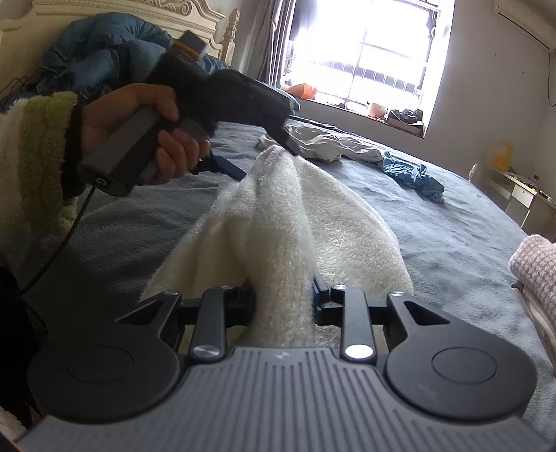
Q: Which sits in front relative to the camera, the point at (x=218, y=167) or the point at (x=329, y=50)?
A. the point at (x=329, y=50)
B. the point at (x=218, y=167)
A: B
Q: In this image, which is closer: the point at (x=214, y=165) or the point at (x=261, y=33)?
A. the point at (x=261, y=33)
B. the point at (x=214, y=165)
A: B
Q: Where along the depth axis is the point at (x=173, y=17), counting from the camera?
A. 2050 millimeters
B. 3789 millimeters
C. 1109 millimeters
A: C
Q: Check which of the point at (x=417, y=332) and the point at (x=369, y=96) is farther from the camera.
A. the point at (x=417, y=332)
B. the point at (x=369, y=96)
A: B
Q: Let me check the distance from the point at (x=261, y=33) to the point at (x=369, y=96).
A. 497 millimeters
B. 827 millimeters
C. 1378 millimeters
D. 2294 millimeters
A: C
